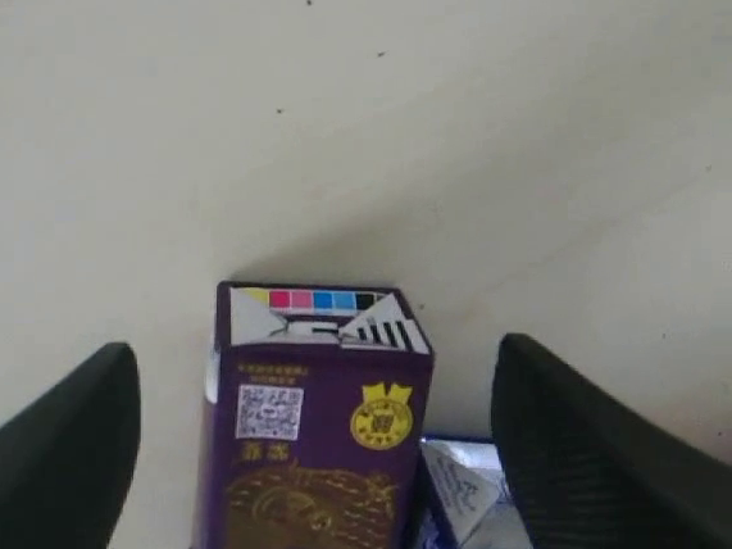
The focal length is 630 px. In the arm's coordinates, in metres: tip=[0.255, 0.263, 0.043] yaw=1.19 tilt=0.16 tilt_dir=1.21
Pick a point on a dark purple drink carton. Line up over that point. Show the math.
Dark purple drink carton: at (316, 435)
Going straight down, the gripper lands at: (302, 328)
Error right in the image ~ 0.003 m
Error up in the image ~ -0.023 m
Image right, in the arm's axes = (cos(yaw), sin(yaw)) = (cos(1.19), sin(1.19)) = (0.372, 0.928)
Image up, in the arm's axes = (-sin(yaw), cos(yaw)) = (-0.928, 0.372)
Move = error right * image right + error up * image up = 0.003 * (0.372, 0.928) + (-0.023) * (-0.928, 0.372) = (0.022, -0.006) m
Goal = tip + move = (0.255, 0.263) + (0.022, -0.006) = (0.277, 0.257) m
Length of the move = sqrt(0.022**2 + (-0.006)**2) = 0.023 m
Already lined up (within 0.02 m)? 0.023 >= 0.02, so no
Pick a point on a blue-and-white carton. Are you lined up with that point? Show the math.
Blue-and-white carton: at (463, 498)
Going straight down, the gripper lands at: (302, 328)
Error right in the image ~ 0.041 m
Error up in the image ~ -0.048 m
Image right, in the arm's axes = (cos(yaw), sin(yaw)) = (cos(1.19), sin(1.19)) = (0.372, 0.928)
Image up, in the arm's axes = (-sin(yaw), cos(yaw)) = (-0.928, 0.372)
Move = error right * image right + error up * image up = 0.041 * (0.372, 0.928) + (-0.048) * (-0.928, 0.372) = (0.060, 0.020) m
Goal = tip + move = (0.255, 0.263) + (0.060, 0.020) = (0.315, 0.283) m
Length of the move = sqrt(0.060**2 + 0.020**2) = 0.063 m
Lined up (within 0.02 m)? 0.063 >= 0.02, so no
